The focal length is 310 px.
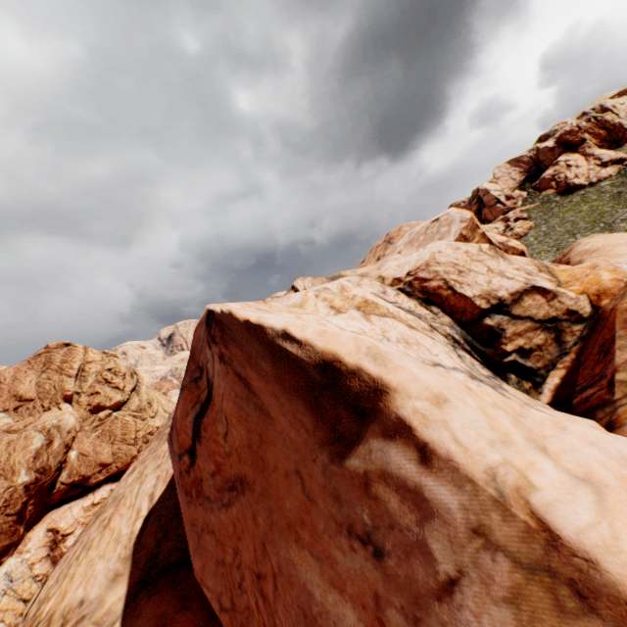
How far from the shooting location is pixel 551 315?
14461 millimetres

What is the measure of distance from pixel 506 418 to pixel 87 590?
12.2 m

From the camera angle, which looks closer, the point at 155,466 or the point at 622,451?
the point at 622,451

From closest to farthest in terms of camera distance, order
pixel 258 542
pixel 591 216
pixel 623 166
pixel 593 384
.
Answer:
pixel 258 542 < pixel 593 384 < pixel 591 216 < pixel 623 166

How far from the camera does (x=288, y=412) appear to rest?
14.1 ft

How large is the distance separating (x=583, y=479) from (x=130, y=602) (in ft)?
36.7

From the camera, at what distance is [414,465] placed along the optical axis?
10.2 feet

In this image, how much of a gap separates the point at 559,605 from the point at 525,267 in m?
18.1

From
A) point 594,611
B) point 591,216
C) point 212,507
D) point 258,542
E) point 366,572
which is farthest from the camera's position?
point 591,216

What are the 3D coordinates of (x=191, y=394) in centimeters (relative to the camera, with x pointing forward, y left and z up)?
(689, 268, -178)

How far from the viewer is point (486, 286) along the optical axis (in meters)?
15.0

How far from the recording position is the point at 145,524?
32.1 feet

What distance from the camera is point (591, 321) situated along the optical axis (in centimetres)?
1427

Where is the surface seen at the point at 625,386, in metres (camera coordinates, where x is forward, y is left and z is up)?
(9.84, -9.80, -2.29)

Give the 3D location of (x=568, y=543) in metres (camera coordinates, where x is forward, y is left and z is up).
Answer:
(2.48, -2.02, -1.82)

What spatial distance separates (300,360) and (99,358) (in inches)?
2614

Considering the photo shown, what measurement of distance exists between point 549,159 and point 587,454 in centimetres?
9336

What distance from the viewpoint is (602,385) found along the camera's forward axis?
10.9 m

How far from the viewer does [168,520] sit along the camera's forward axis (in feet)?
31.1

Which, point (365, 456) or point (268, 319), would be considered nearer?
point (365, 456)

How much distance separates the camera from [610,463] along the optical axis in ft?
10.4

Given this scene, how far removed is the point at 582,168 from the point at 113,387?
102 meters

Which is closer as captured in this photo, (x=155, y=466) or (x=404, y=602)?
(x=404, y=602)
